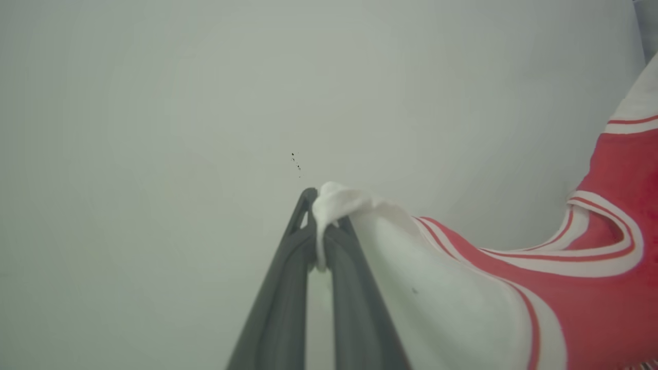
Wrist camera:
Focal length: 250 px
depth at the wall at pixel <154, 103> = 45 cm
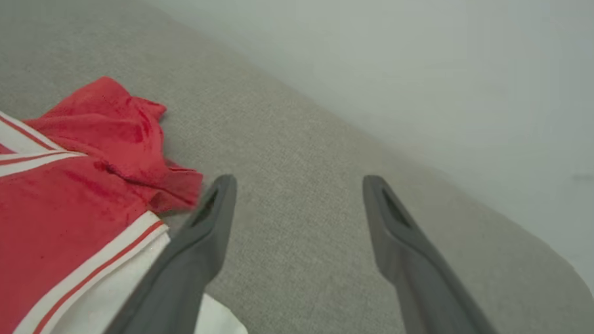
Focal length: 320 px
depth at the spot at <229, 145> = 30 cm
